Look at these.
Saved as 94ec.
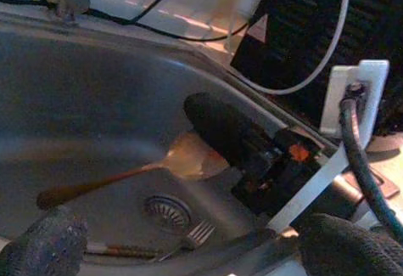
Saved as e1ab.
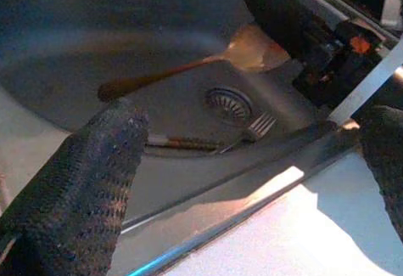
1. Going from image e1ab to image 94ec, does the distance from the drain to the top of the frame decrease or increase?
increase
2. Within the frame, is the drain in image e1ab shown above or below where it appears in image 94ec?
above
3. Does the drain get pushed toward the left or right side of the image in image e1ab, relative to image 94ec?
right
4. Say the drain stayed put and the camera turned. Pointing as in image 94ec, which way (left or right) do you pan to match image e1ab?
left
